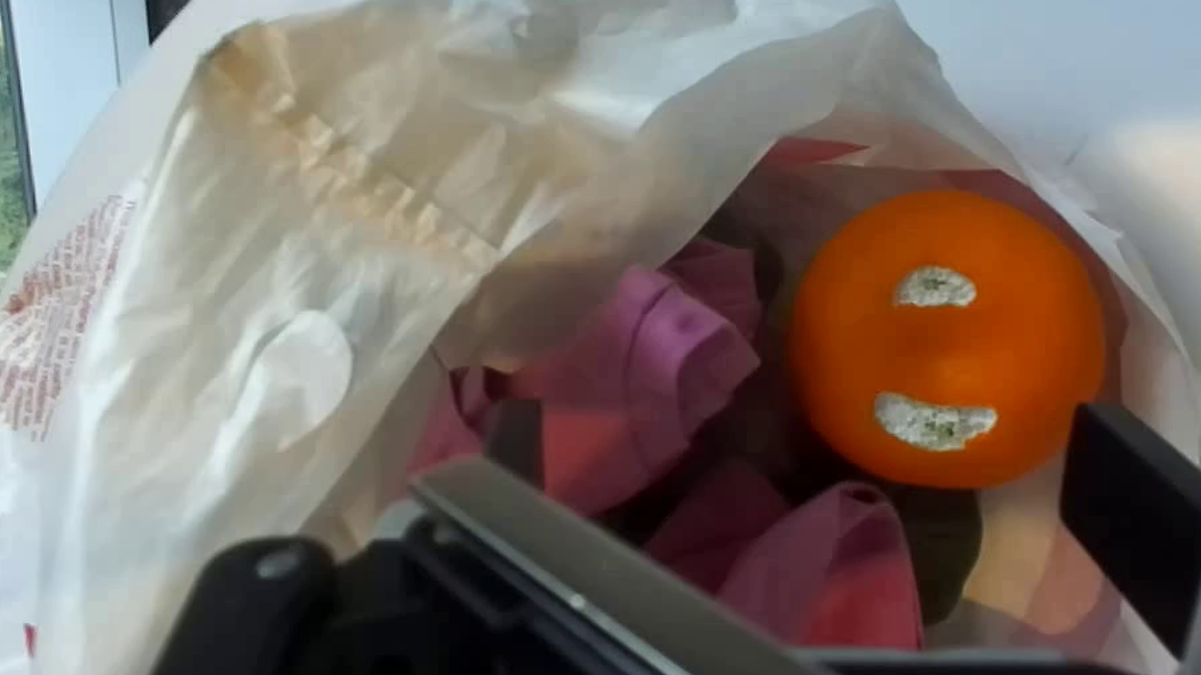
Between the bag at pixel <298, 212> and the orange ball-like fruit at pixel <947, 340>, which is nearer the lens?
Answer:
Of the bag at pixel <298, 212> and the orange ball-like fruit at pixel <947, 340>, the one nearer the lens is the bag.
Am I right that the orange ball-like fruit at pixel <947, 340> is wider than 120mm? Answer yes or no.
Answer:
No
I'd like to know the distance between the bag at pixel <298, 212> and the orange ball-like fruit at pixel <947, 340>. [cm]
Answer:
The bag at pixel <298, 212> and the orange ball-like fruit at pixel <947, 340> sit about 14.3cm from each other.
